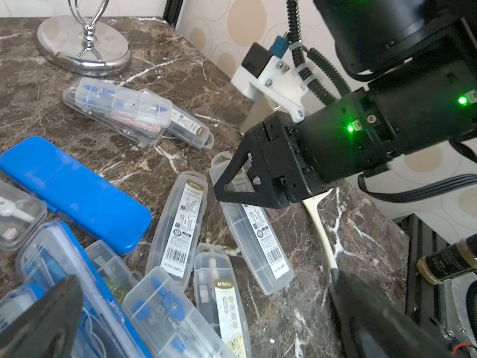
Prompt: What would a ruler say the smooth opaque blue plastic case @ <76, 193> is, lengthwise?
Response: 15.7 centimeters

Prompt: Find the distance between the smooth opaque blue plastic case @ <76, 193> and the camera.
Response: 25.4 centimeters

